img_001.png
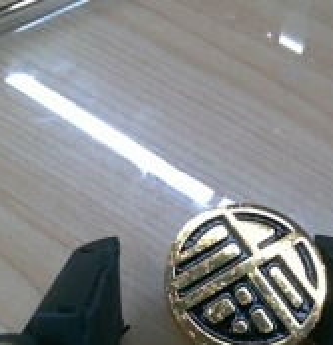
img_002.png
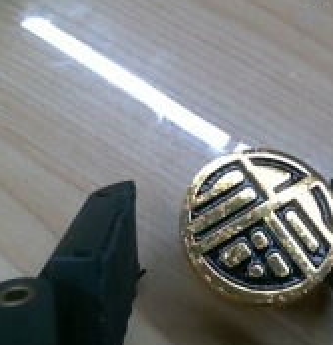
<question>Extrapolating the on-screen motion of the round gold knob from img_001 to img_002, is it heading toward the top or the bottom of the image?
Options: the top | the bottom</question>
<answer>the top</answer>
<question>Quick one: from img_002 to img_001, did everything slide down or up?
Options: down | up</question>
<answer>down</answer>
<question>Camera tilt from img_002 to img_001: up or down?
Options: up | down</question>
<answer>up</answer>
